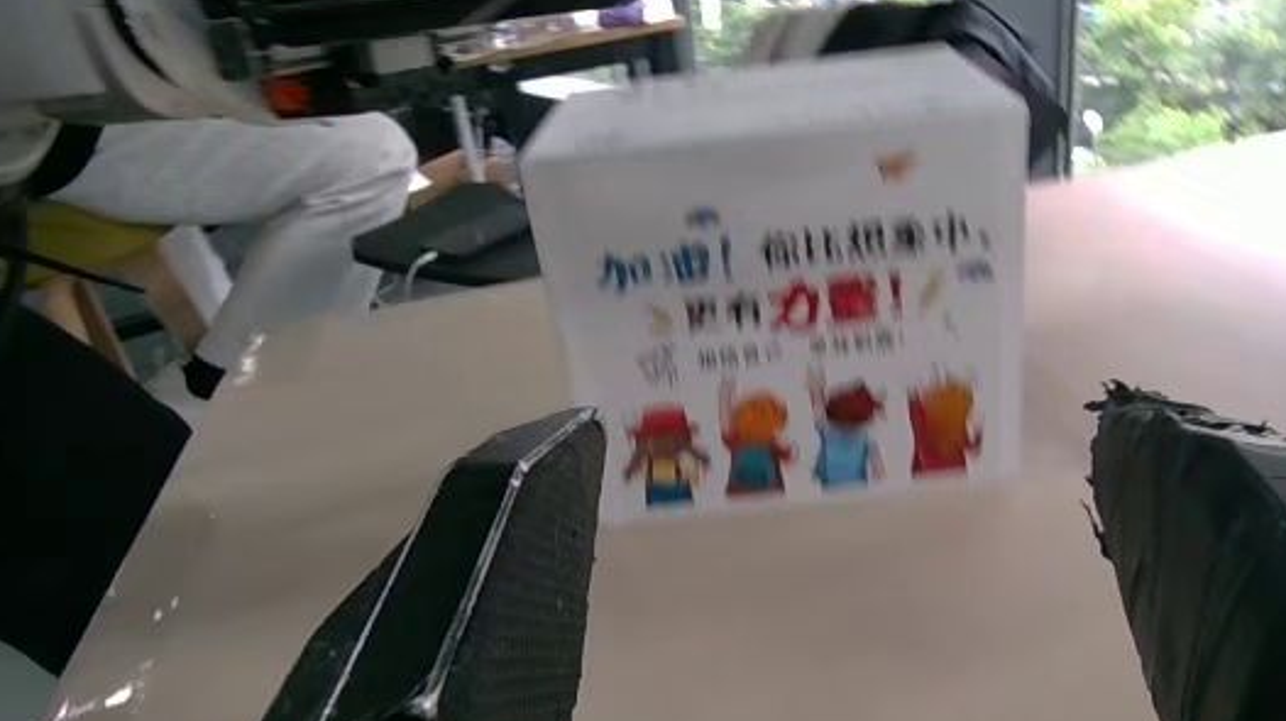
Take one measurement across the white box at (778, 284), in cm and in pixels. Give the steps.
True size ≈ 15.6 cm
Edges: (554, 308), (1026, 259)
Apparent size = √((1026 − 554)² + (308 − 259)²) = 475 px
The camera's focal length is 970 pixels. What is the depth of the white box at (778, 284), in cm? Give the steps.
Distance = focal length × true size ÷ apparent size = 970 × 15.6 ÷ 475 = 31.9 cm
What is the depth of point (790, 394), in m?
0.337
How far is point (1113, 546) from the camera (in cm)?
10.0
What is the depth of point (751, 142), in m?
0.303
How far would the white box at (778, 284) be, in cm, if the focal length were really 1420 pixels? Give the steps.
Distance = focal length × true size ÷ apparent size = 1420 × 15.6 ÷ 475 = 46.6 cm
